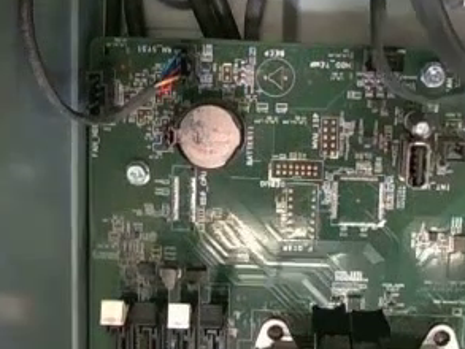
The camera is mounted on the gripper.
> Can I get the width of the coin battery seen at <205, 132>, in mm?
About 20 mm
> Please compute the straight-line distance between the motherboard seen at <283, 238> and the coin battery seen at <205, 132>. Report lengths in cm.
About 4.4 cm
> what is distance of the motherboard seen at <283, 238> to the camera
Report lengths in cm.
About 20.9 cm
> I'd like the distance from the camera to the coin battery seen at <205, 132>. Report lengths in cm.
About 19.9 cm
